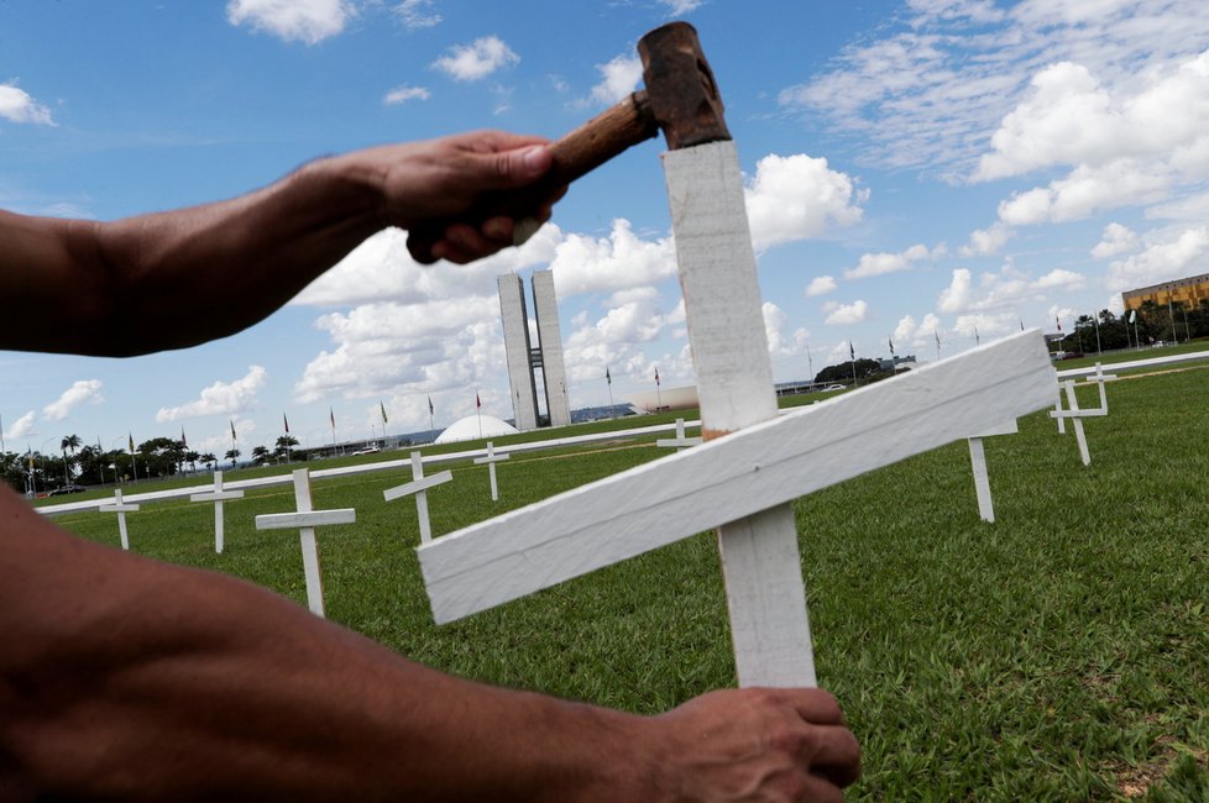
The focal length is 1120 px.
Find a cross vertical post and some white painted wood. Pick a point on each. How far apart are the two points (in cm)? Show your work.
Cross vertical post: pixel (737, 407), depth ≈ 82.7 cm
White painted wood: pixel (734, 478), depth ≈ 78.9 cm
Gap in the image plane ≈ 5.1 cm
Depth gap = 82.7 − 78.9 = 3.8 cm
Total distance = √(gap in the image plane² + depth gap²) = √(5.1² + 3.8²) = 6.4 cm
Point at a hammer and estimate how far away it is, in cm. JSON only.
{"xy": [618, 129], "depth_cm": 84.2}
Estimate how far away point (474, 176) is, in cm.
89.1
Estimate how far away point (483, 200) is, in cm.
92.1
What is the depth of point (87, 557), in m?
0.576
